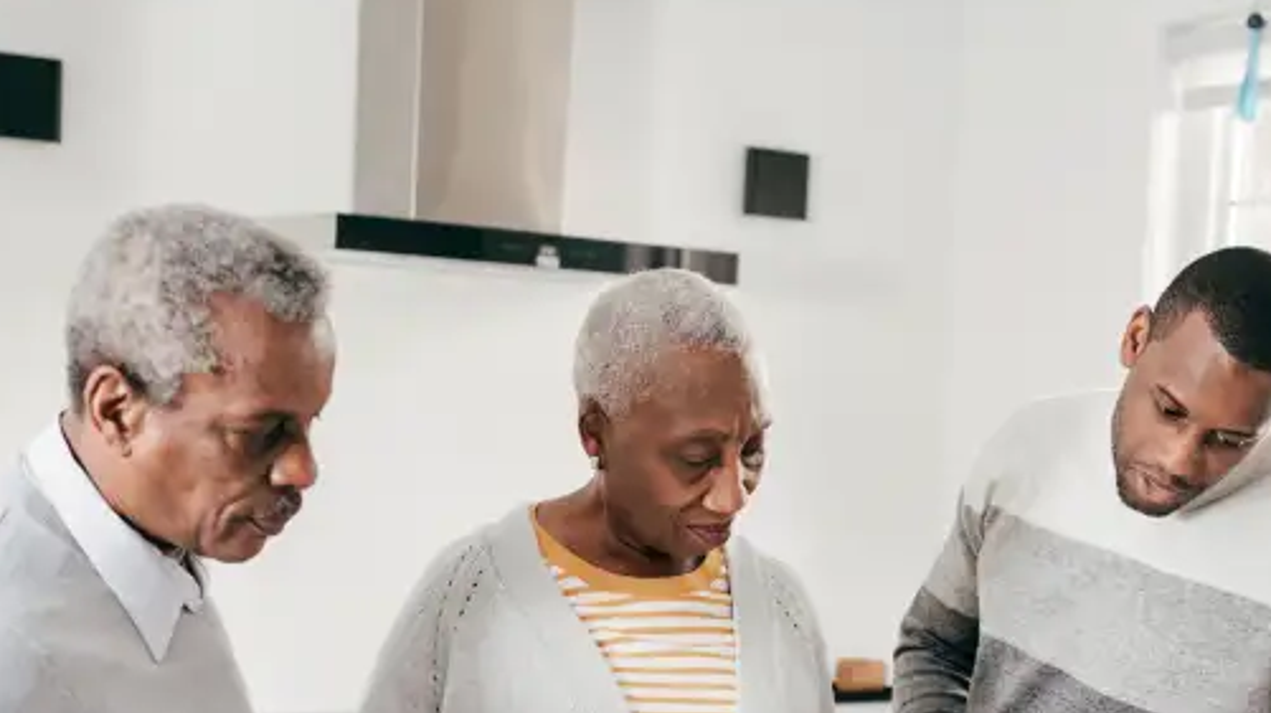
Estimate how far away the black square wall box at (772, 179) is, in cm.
405.5
